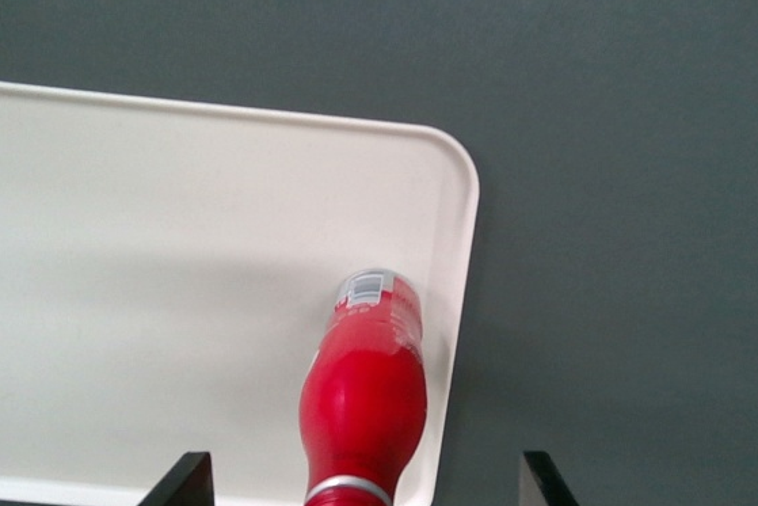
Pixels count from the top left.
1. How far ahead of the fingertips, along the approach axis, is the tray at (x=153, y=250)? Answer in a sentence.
The forward offset of the tray at (x=153, y=250) from the gripper's fingertips along the approach axis is 0.146 meters.
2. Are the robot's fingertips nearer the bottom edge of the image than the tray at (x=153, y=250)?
Yes.
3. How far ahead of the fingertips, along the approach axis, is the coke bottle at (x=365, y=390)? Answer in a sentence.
The forward offset of the coke bottle at (x=365, y=390) from the gripper's fingertips along the approach axis is 0.025 meters.
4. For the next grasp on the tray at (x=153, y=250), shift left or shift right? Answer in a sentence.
Relative to the gripper, the tray at (x=153, y=250) is on the left.
